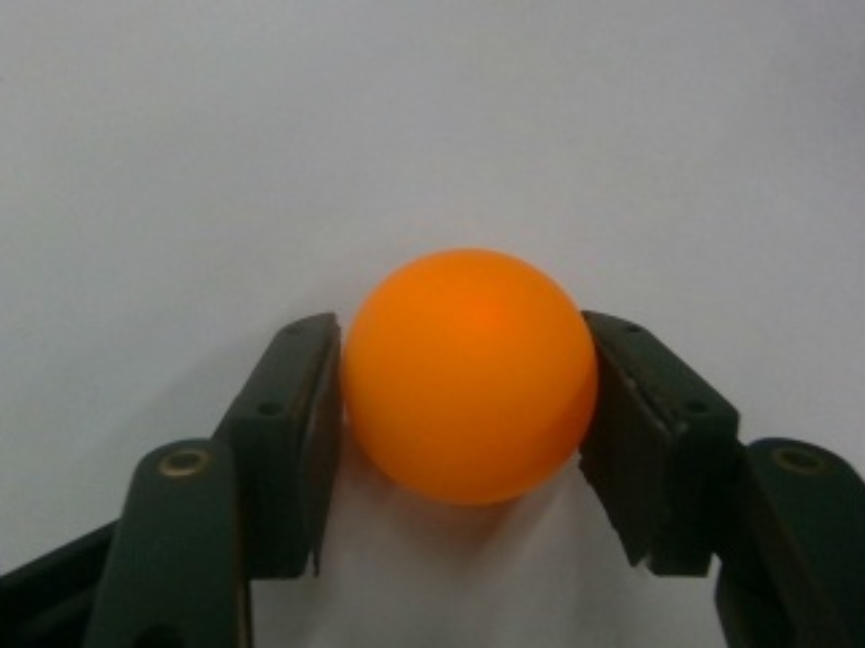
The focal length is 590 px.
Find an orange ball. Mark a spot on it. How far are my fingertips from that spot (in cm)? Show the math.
Where the fingertips would meet: at (450, 363), depth ~ 11.4 cm
Orange ball: at (468, 376), depth ~ 6.9 cm
Forward = object depth - fingertip depth = 6.9 - 11.4 = -4.5 cm
Right of the fingertips ~ -0.2 cm
Down from the fingertips ~ -0.1 cm
Distance = sqrt(forward**2 + right**2 + down**2) = sqrt((-4.5)**2 + (-0.2)**2 + (-0.1)**2) = 4.5 cm
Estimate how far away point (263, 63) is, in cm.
15.2
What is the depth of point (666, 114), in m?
0.162
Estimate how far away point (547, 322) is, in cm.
7.6
